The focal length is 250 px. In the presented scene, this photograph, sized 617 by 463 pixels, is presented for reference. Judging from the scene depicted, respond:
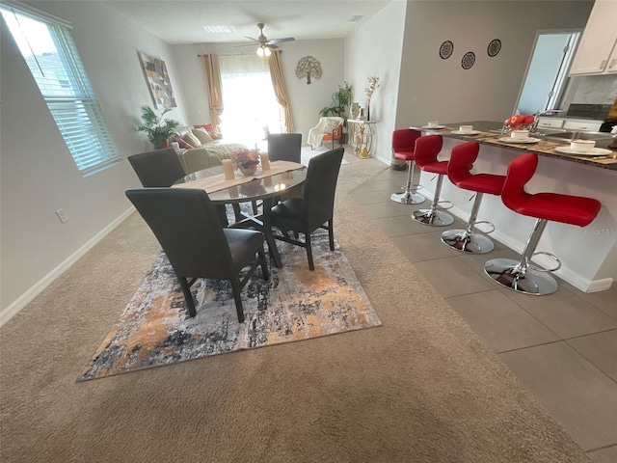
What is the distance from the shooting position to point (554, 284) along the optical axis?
169cm

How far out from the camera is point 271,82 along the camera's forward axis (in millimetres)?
6598

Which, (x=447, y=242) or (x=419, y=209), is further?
(x=419, y=209)

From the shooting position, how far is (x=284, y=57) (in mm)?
6395

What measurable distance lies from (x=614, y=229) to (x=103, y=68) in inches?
206

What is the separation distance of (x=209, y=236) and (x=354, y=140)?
18.2 ft

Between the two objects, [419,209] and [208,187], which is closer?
[208,187]

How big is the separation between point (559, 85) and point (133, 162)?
692cm

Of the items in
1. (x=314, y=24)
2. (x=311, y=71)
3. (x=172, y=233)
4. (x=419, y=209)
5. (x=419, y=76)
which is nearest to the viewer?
(x=172, y=233)

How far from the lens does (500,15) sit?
3777 millimetres

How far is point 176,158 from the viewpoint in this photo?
243cm

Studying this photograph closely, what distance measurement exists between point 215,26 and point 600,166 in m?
5.84

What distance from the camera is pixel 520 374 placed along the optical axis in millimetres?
1202

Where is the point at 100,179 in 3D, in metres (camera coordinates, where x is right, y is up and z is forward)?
(-2.40, 0.60, 2.84)

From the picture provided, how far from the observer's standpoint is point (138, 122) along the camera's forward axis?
3834 millimetres

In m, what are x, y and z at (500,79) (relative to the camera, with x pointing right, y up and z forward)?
(3.26, 2.57, 4.16)

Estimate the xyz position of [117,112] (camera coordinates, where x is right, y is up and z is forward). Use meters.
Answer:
(-2.60, 1.61, 3.33)

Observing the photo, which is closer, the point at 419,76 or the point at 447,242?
the point at 447,242

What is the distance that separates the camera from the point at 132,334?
1545mm

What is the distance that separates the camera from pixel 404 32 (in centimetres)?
368

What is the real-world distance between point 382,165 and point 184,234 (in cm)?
434

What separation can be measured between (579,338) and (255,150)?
95.4 inches

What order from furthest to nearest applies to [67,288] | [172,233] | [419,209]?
[419,209], [67,288], [172,233]
